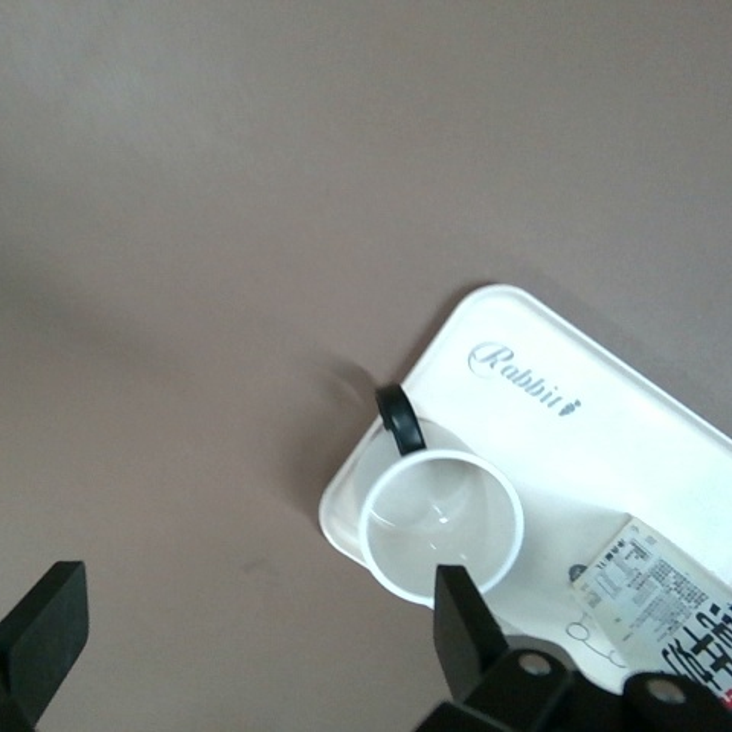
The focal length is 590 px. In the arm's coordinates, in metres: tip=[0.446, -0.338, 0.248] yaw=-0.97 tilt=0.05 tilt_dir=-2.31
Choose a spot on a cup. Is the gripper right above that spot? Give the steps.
Cup: at (441, 522)
Going straight down, the gripper lands at: (278, 410)
Error right in the image ≈ 0.113 m
Error up in the image ≈ -0.084 m
Image right, in the arm's axes = (cos(yaw), sin(yaw)) = (cos(-0.97), sin(-0.97)) = (0.565, -0.825)
Image up, in the arm's axes = (-sin(yaw), cos(yaw)) = (0.825, 0.565)
Move = error right * image right + error up * image up = 0.113 * (0.565, -0.825) + (-0.084) * (0.825, 0.565) = (-0.005, -0.141) m
Goal = tip + move = (0.446, -0.338) + (-0.005, -0.141) = (0.441, -0.479) m
Distance to move = sqrt((-0.005)^2 + (-0.141)^2) = 0.141 m
Lined up (within 0.02 m)? 0.141 >= 0.02, so no
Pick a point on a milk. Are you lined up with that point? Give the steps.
Milk: at (691, 609)
Going straight down, the gripper lands at: (278, 410)
Error right in the image ≈ 0.246 m
Error up in the image ≈ -0.112 m
Image right, in the arm's axes = (cos(yaw), sin(yaw)) = (cos(-0.97), sin(-0.97)) = (0.565, -0.825)
Image up, in the arm's axes = (-sin(yaw), cos(yaw)) = (0.825, 0.565)
Move = error right * image right + error up * image up = 0.246 * (0.565, -0.825) + (-0.112) * (0.825, 0.565) = (0.047, -0.266) m
Goal = tip + move = (0.446, -0.338) + (0.047, -0.266) = (0.493, -0.604) m
Distance to move = sqrt(0.047^2 + (-0.266)^2) = 0.270 m
Lined up (within 0.02 m)? 0.270 >= 0.02, so no
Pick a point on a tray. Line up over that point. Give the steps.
Tray: at (659, 456)
Going straight down, the gripper lands at: (278, 410)
Error right in the image ≈ 0.272 m
Error up in the image ≈ -0.041 m
Image right, in the arm's axes = (cos(yaw), sin(yaw)) = (cos(-0.97), sin(-0.97)) = (0.565, -0.825)
Image up, in the arm's axes = (-sin(yaw), cos(yaw)) = (0.825, 0.565)
Move = error right * image right + error up * image up = 0.272 * (0.565, -0.825) + (-0.041) * (0.825, 0.565) = (0.120, -0.248) m
Goal = tip + move = (0.446, -0.338) + (0.120, -0.248) = (0.566, -0.586) m
Distance to move = sqrt(0.120^2 + (-0.248)^2) = 0.276 m
Lined up before the move (within 0.02 m)? 0.276 >= 0.02, so no
